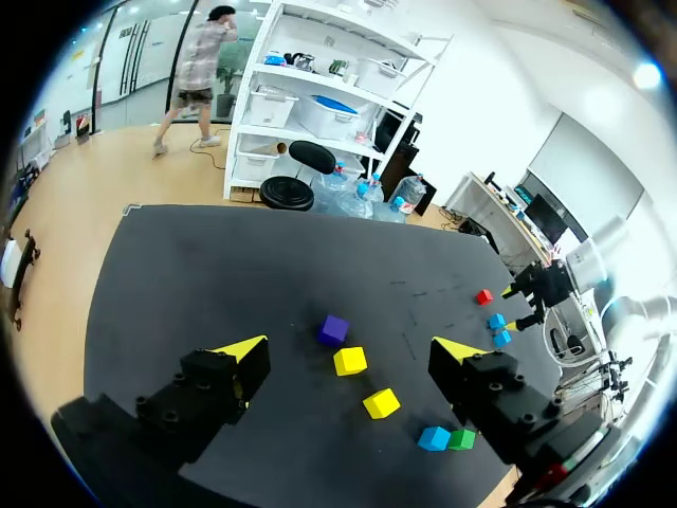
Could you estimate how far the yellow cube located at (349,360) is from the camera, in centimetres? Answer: 25.2 cm from the camera.
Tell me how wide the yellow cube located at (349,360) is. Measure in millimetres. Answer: Roughly 37 mm.
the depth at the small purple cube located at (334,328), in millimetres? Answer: It's 274 mm away.
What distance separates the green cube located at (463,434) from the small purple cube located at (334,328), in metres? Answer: Estimated: 0.261 m.
